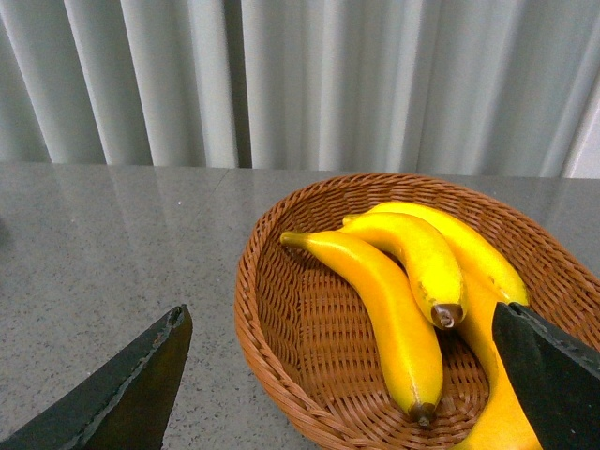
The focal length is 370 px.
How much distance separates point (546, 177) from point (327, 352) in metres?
0.548

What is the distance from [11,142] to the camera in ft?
2.222

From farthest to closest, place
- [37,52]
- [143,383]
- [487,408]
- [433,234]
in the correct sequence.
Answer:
[37,52]
[433,234]
[487,408]
[143,383]

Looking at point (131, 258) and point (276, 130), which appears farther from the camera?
point (276, 130)

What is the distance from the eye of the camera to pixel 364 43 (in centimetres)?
55.8

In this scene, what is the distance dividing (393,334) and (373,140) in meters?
0.448

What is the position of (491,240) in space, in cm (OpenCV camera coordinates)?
(19.0, 1.1, 36.8)

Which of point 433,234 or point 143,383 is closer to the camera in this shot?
point 143,383

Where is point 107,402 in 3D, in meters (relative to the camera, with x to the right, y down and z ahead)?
(-0.034, 0.030, 0.064)

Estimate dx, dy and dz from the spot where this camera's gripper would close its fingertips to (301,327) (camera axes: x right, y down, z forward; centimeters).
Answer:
(-0.7, 5.7, 20.3)

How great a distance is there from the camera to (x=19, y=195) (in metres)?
0.541

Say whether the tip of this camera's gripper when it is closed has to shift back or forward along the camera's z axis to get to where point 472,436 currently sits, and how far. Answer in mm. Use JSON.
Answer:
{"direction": "forward", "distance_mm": 101}

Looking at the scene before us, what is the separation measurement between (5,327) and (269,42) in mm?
477

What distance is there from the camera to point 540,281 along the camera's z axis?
30.7 cm

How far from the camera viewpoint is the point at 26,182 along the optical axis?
58.5cm

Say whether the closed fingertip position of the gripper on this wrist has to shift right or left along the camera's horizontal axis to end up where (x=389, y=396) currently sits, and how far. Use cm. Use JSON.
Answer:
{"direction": "right", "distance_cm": 5.2}

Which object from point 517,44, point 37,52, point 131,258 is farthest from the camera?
point 37,52

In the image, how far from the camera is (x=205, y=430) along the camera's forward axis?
0.779ft

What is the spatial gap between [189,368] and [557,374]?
25.4cm

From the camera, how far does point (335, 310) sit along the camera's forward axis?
31.8cm

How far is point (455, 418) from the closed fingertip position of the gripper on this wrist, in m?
0.191

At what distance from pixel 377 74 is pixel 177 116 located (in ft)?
1.108

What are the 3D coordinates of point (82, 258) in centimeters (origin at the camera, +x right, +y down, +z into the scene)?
(-23.8, 3.1, 40.2)

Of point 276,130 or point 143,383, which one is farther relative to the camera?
point 276,130

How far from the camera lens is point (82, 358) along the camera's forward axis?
28.4 cm

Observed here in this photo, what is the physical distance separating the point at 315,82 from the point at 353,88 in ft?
0.201

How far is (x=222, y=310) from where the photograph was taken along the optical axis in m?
0.333
